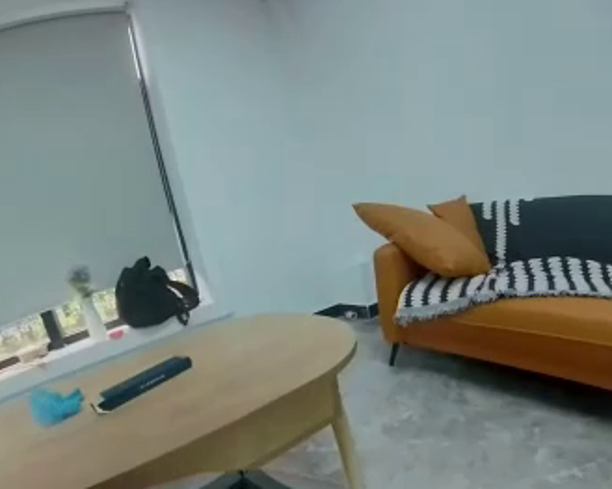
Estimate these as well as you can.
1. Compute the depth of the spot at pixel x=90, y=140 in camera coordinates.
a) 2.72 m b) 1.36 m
b
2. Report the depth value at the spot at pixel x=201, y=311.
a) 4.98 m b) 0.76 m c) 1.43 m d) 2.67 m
c
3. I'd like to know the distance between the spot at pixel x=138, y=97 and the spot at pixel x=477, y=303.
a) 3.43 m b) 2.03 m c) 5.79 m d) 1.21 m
b
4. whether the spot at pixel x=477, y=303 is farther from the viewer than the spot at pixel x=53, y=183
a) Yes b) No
b
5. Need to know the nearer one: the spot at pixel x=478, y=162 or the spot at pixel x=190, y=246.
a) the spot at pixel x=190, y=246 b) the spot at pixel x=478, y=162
b
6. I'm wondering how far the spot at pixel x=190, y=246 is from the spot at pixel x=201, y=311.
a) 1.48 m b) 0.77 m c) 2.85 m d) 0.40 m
d
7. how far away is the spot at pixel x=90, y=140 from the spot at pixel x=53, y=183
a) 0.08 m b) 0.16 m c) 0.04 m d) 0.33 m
d
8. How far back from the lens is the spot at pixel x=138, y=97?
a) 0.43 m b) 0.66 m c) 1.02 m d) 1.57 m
d
